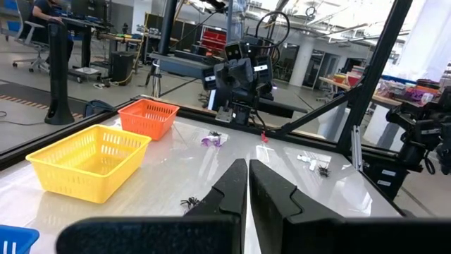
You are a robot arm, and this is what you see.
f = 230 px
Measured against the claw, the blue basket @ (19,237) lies left.
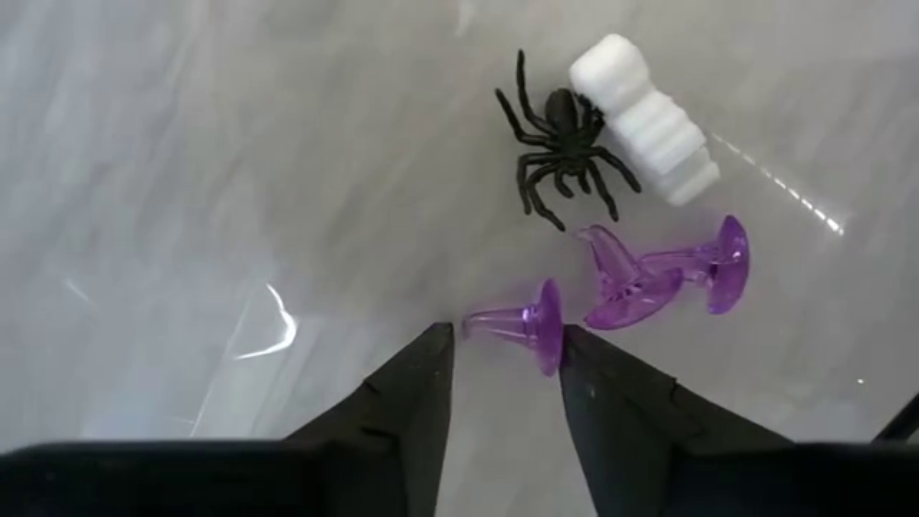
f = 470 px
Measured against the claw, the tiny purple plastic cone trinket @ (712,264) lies right.
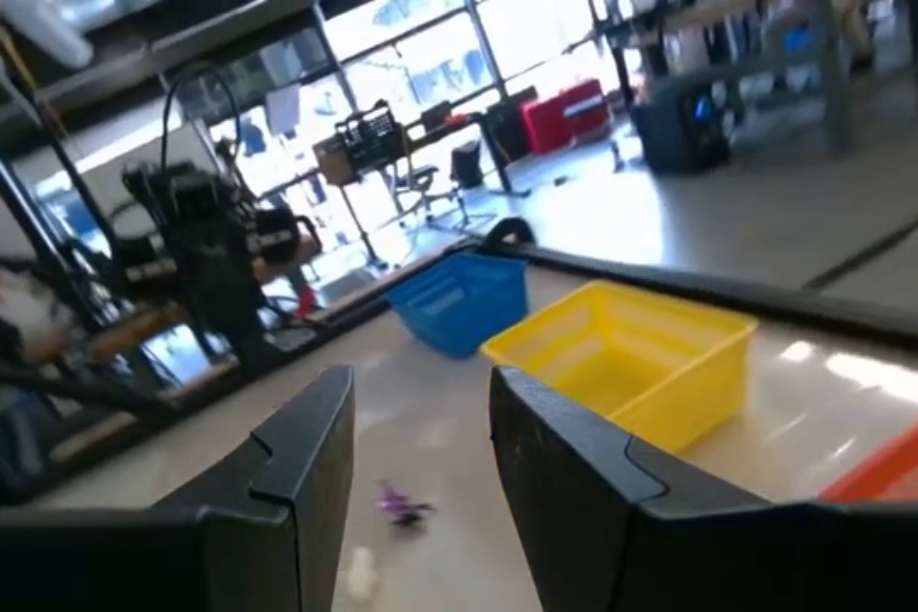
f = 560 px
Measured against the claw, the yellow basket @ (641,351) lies right.
